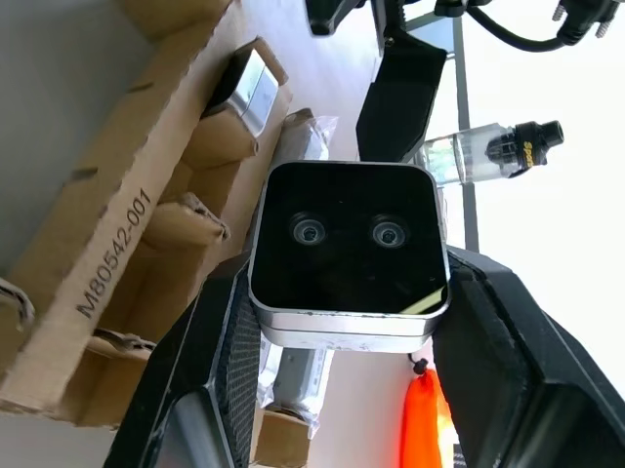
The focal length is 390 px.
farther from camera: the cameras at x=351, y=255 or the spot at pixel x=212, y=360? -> The cameras at x=351, y=255
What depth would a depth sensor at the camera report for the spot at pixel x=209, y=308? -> 7.3 cm
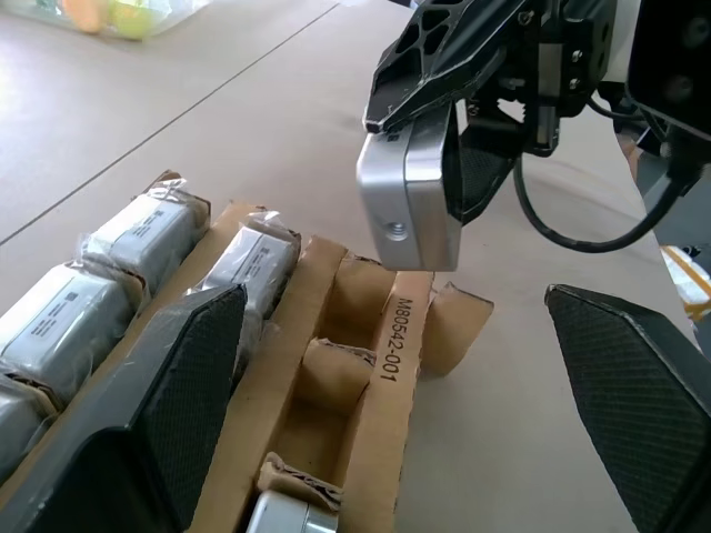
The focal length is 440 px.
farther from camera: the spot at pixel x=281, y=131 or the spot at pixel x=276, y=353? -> The spot at pixel x=281, y=131
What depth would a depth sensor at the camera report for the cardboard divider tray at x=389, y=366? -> 16.9 cm
